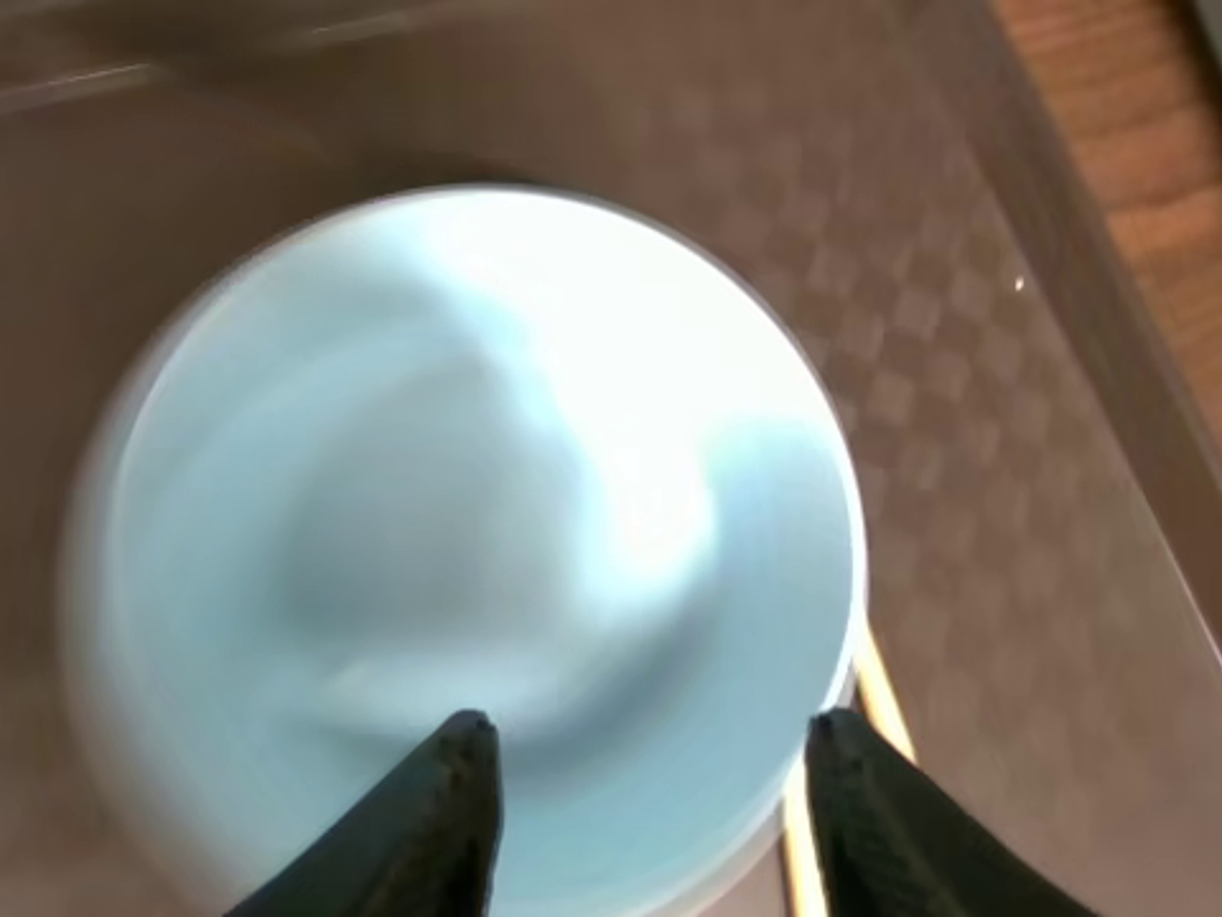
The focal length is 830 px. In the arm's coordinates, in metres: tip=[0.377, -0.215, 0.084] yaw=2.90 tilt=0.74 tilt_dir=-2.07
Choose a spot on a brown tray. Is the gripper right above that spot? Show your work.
Brown tray: at (82, 149)
Going straight down, the gripper lands at: (551, 720)
Error right in the image: about -0.106 m
Error up in the image: about 0.117 m
Image right, in the arm's axes = (cos(yaw), sin(yaw)) = (cos(2.90), sin(2.90)) = (-0.971, 0.239)
Image up, in the arm's axes = (-sin(yaw), cos(yaw)) = (-0.239, -0.971)
Move = error right * image right + error up * image up = -0.106 * (-0.971, 0.239) + 0.117 * (-0.239, -0.971) = (0.075, -0.139) m
Target = tip + move = (0.377, -0.215) + (0.075, -0.139) = (0.452, -0.354) m
Length of the move = sqrt(0.075^2 + (-0.139)^2) = 0.158 m
Lined up (within 0.02 m)? 0.158 >= 0.02, so no
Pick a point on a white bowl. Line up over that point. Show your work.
White bowl: at (467, 487)
Going straight down, the gripper lands at: (551, 720)
Error right in the image: about -0.020 m
Error up in the image: about 0.047 m
Image right, in the arm's axes = (cos(yaw), sin(yaw)) = (cos(2.90), sin(2.90)) = (-0.971, 0.239)
Image up, in the arm's axes = (-sin(yaw), cos(yaw)) = (-0.239, -0.971)
Move = error right * image right + error up * image up = -0.020 * (-0.971, 0.239) + 0.047 * (-0.239, -0.971) = (0.008, -0.050) m
Target = tip + move = (0.377, -0.215) + (0.008, -0.050) = (0.385, -0.265) m
Length of the move = sqrt(0.008^2 + (-0.050)^2) = 0.051 m
Already lined up (within 0.02 m)? 0.051 >= 0.02, so no
